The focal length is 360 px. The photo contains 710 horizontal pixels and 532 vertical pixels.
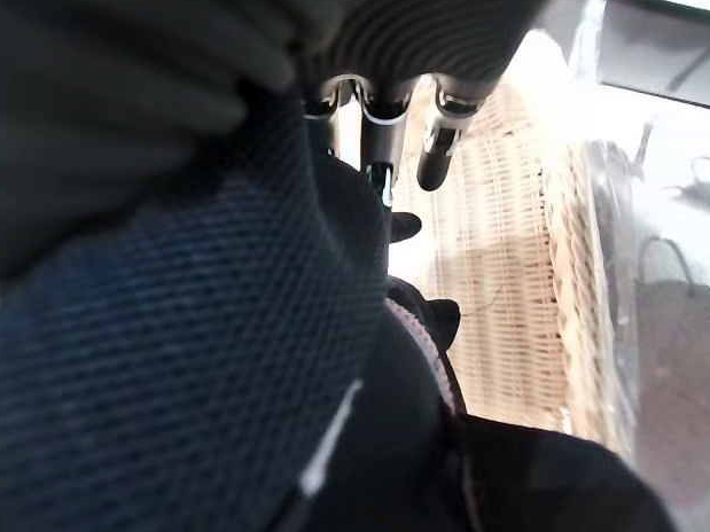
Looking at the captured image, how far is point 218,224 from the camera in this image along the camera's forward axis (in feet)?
0.171

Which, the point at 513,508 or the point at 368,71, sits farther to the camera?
the point at 368,71

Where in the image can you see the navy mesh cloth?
[185,372]

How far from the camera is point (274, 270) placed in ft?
0.177

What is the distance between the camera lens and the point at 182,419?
1.74 inches

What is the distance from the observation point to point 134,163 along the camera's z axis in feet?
0.158

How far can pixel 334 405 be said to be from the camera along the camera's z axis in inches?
2.08

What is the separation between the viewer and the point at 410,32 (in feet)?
0.247

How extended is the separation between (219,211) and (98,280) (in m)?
0.019

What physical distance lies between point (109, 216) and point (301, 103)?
3.5 centimetres

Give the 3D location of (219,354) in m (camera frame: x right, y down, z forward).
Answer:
(-0.019, 0.012, 0.049)

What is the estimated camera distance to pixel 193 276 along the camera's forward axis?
1.98 inches

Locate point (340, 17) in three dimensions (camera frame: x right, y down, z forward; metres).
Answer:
(-0.003, -0.041, 0.063)

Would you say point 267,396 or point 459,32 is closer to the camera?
point 267,396

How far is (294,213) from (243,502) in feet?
0.134

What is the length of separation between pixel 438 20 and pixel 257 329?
68mm

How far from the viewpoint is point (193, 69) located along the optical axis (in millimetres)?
47
